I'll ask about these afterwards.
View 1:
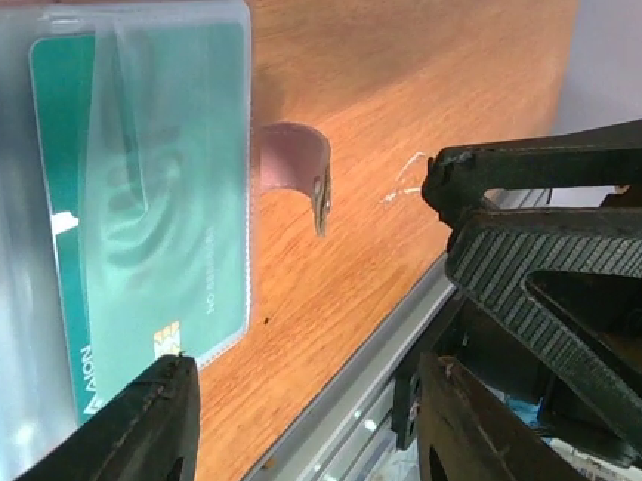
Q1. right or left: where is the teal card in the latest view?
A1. Left.

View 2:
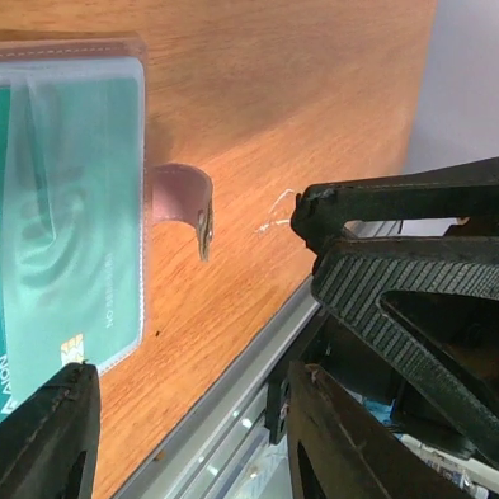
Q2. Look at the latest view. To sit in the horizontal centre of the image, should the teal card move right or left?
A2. Right.

